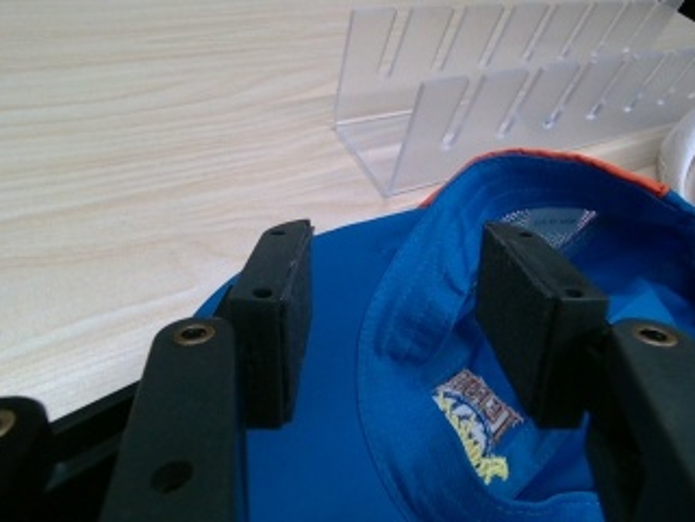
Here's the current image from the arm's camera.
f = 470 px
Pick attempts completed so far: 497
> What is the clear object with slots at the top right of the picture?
A clear plastic rack
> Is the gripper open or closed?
Open
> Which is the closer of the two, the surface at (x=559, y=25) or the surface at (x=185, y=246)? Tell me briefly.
Should be the surface at (x=185, y=246).
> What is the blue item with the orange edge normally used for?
Wearing on the head
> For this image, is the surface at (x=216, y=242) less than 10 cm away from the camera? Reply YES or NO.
NO
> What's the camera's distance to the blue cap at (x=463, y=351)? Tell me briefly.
Around 18.8 cm.
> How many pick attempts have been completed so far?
497 pick attempts
